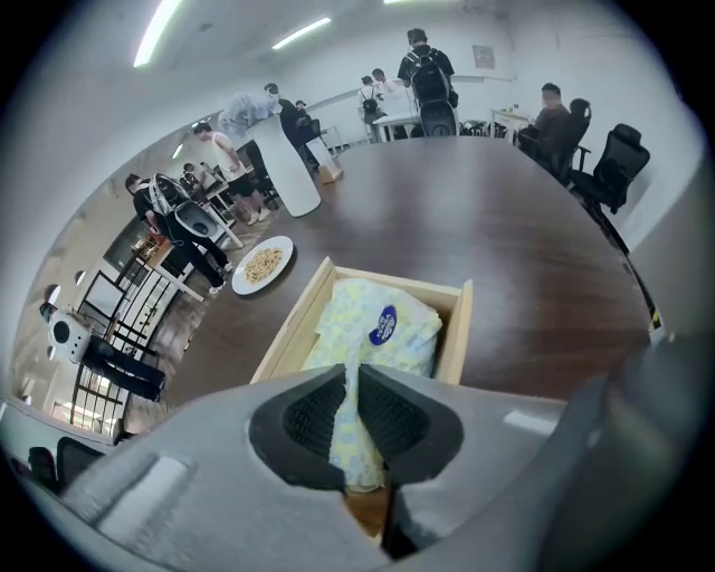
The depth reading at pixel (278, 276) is 29.8 cm.
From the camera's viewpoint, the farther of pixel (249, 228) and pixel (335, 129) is pixel (335, 129).
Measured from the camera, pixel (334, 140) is 389.5 cm away.
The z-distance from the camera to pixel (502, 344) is 13.7 cm.
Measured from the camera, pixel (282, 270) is 30.4 cm away.
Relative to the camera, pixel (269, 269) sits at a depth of 29.6 cm.
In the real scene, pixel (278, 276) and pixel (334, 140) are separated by 541.7 cm, point to point.
